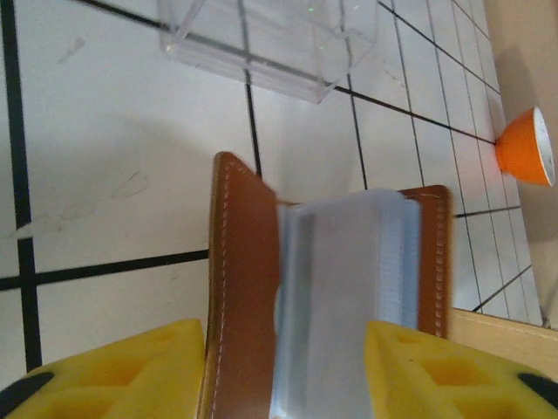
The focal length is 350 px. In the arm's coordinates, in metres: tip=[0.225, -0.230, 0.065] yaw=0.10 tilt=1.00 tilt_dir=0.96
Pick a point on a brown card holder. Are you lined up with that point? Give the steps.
Brown card holder: at (245, 345)
Going straight down, the gripper lands at: (235, 331)
Gap right in the picture ≈ 0.007 m
Gap up in the picture ≈ -0.005 m
Picture right, in the arm's axes = (cos(yaw), sin(yaw)) = (cos(0.10), sin(0.10)) = (0.995, 0.100)
Picture up, in the arm's axes = (-sin(yaw), cos(yaw)) = (-0.100, 0.995)
Move = gap right × picture right + gap up × picture up = 0.007 × (0.995, 0.100) + (-0.005) × (-0.100, 0.995) = (0.007, -0.004) m
Target = tip + move = (0.225, -0.230) + (0.007, -0.004) = (0.232, -0.234) m
Distance to move = √(0.007² + (-0.004)²) = 0.008 m
Lined up (within 0.02 m)? 0.008 < 0.02, so yes
